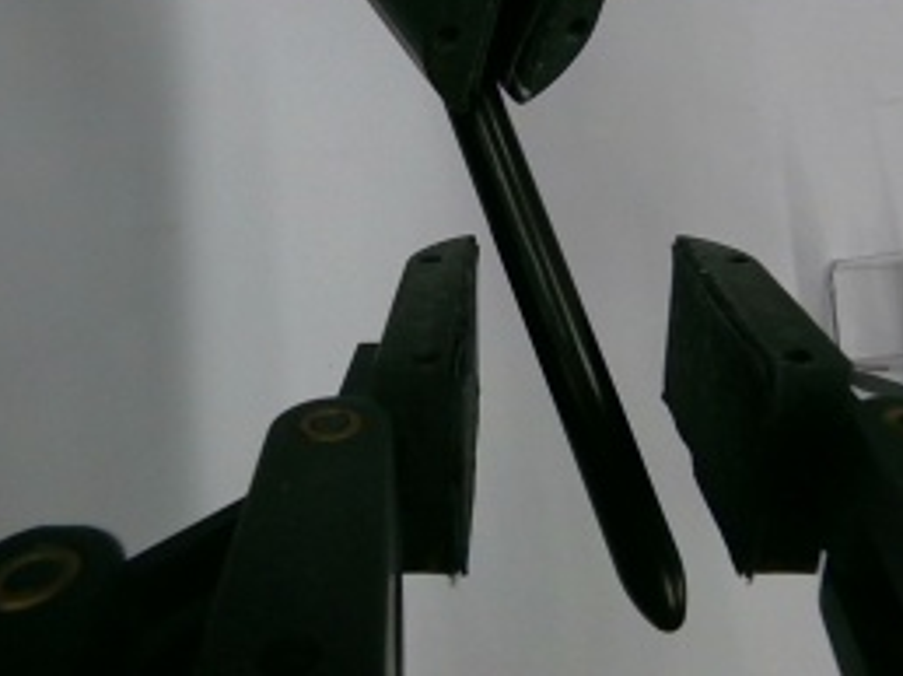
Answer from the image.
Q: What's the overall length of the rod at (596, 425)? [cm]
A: 6.5cm
